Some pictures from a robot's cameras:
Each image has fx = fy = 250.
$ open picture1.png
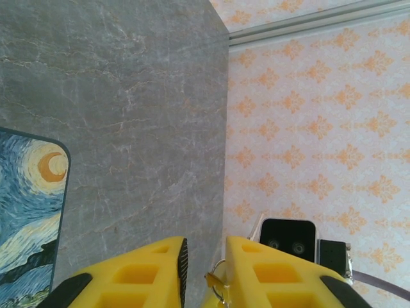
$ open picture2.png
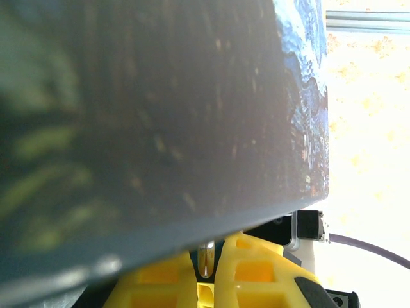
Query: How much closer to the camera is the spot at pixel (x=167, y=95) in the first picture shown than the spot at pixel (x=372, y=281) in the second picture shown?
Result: 5.5in
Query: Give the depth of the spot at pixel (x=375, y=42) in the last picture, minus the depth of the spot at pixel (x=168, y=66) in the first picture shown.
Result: 7.8in
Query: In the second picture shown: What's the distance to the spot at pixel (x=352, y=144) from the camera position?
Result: approximately 23.7in
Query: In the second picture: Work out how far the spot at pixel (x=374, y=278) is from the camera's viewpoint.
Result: approximately 21.8in
